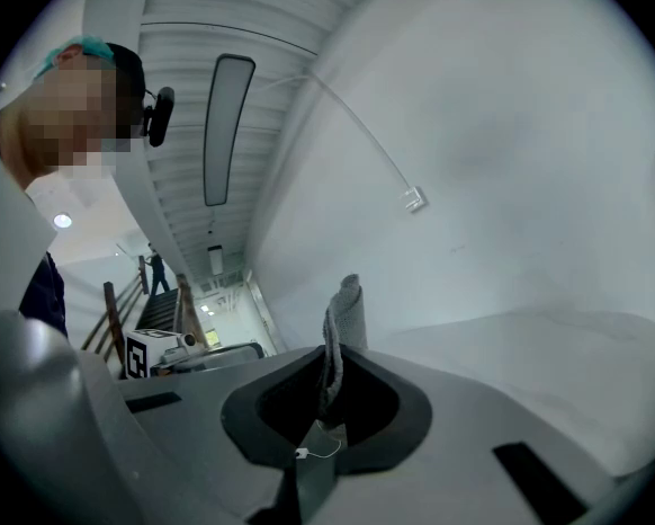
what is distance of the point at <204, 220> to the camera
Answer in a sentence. The point at <204, 220> sits about 1.77 m away.
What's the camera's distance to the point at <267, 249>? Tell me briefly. Roughly 2.05 m.
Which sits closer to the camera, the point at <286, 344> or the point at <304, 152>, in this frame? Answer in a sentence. The point at <304, 152> is closest.
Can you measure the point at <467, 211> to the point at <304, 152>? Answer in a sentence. It comes to 1.05 m.
